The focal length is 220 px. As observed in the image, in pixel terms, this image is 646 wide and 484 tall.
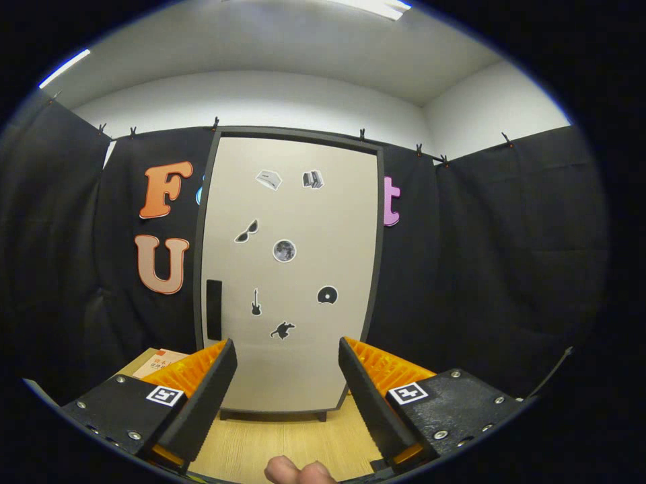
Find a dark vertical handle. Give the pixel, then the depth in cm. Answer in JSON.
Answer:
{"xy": [214, 310], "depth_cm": 36.6}

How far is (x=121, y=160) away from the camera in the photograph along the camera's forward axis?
74.4cm

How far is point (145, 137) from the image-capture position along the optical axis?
2.614 feet

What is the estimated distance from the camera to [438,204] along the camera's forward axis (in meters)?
1.172

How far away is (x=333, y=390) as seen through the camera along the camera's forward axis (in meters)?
0.462

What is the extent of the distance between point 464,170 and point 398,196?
49.5 centimetres

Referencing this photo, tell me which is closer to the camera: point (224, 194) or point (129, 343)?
point (224, 194)

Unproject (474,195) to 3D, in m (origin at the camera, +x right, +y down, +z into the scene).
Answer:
(0.855, -0.302, 0.993)

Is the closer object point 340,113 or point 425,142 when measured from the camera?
point 340,113

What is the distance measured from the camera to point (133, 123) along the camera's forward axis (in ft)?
2.940

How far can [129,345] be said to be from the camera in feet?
2.274

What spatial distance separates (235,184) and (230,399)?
62.1cm

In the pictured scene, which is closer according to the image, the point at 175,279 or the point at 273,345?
the point at 273,345

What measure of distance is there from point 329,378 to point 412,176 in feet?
3.887

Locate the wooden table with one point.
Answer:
(284, 447)

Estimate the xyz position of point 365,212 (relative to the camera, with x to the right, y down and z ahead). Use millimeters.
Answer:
(94, -73, 470)

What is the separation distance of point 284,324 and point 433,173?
4.143 ft

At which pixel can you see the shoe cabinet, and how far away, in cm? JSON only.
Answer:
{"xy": [286, 269], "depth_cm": 42.9}

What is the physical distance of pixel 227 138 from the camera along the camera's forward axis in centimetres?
40.0

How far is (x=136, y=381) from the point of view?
51 millimetres

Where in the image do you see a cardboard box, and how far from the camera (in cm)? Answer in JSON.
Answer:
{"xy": [160, 362], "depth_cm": 52.6}
